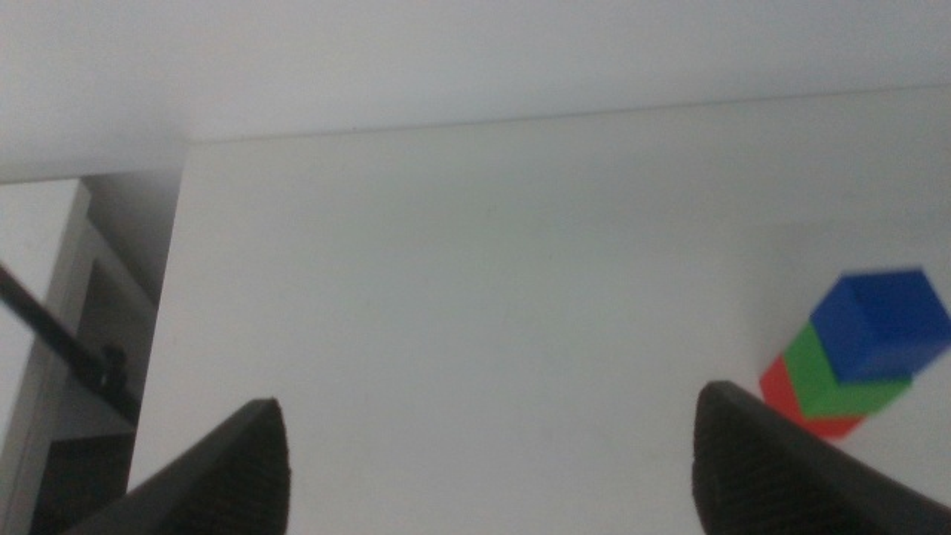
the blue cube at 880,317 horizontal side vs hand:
right
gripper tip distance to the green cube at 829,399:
14.9 in
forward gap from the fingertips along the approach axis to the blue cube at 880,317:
9.5 in
